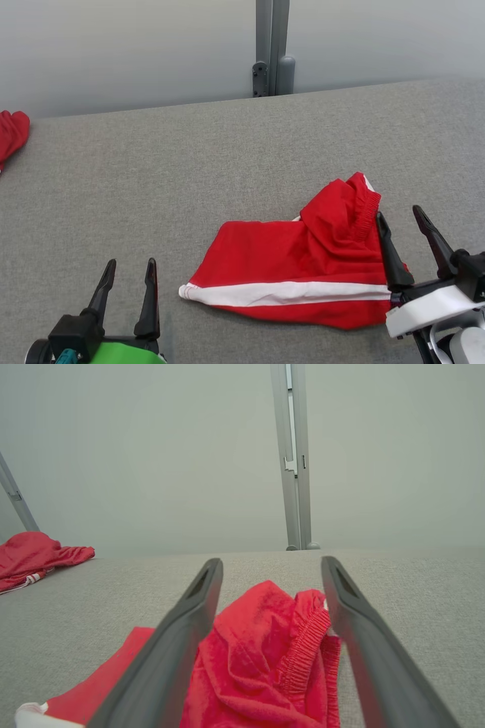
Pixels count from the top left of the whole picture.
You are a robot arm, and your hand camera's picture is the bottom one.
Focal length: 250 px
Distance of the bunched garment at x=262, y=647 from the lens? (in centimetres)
about 19.0 centimetres

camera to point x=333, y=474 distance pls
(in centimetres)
about 65.5 centimetres

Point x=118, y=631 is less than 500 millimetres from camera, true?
yes

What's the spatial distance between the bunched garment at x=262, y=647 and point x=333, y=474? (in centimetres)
about 58.5 centimetres

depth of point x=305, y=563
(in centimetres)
about 41.3 centimetres

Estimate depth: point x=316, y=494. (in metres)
about 0.690 metres

